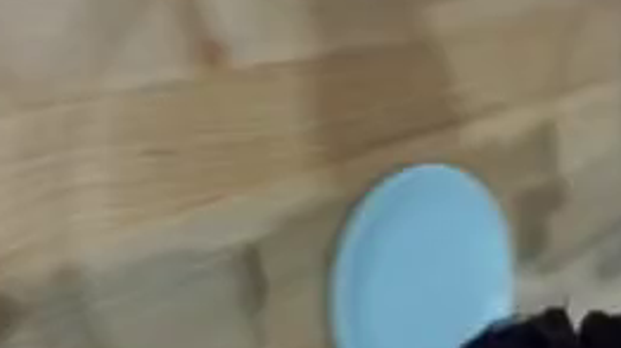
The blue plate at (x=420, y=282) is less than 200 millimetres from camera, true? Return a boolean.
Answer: False
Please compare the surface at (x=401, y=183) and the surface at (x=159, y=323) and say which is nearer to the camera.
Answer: The surface at (x=159, y=323)
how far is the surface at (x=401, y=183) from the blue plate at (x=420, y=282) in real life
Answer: 46 millimetres
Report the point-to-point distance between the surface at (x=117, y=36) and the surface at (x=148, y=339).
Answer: 103 millimetres
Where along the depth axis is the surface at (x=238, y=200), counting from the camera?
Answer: 328 millimetres
